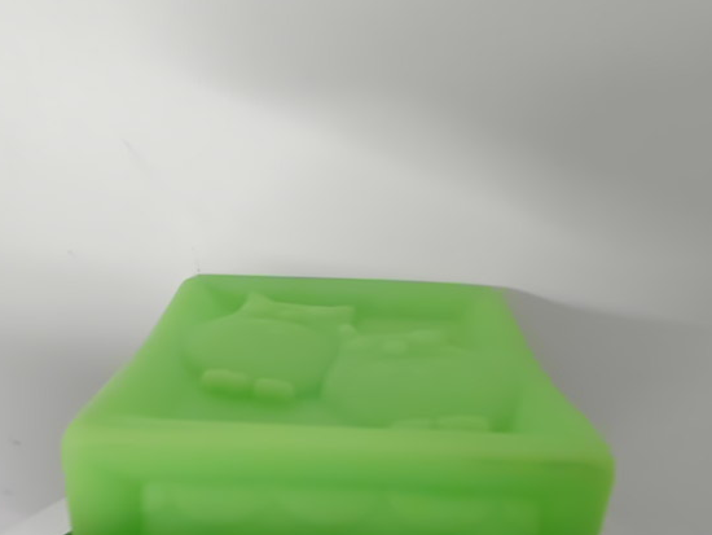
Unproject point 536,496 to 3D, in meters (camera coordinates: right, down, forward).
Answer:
(0.018, 0.023, 0.067)

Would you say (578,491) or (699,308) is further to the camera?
(699,308)

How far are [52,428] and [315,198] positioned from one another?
6.3 cm

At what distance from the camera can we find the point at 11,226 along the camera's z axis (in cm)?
10.7

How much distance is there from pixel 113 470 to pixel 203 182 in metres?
0.052

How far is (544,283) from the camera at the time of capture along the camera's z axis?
11.0 cm

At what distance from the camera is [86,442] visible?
0.216ft

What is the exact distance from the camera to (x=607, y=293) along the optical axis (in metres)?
0.111

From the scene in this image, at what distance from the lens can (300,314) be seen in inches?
3.65

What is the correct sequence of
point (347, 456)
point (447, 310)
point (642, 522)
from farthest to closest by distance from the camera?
point (642, 522) → point (447, 310) → point (347, 456)

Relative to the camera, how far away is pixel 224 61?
10.1cm

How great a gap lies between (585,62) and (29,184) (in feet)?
0.291

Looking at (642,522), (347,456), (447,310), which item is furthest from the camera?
(642,522)

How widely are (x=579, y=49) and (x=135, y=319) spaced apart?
0.083 meters

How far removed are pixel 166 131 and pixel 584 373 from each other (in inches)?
3.18

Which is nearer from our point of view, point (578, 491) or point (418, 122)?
point (578, 491)

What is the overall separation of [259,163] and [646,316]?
0.228ft

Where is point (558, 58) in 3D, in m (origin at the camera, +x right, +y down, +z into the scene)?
(0.031, -0.032, 0.101)

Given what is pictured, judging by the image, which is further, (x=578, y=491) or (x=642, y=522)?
(x=642, y=522)

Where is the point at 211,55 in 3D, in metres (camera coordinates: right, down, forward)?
(-0.022, -0.032, 0.100)

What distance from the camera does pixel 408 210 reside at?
0.351ft

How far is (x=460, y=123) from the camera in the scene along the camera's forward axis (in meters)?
0.104

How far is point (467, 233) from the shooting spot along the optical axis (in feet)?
0.355
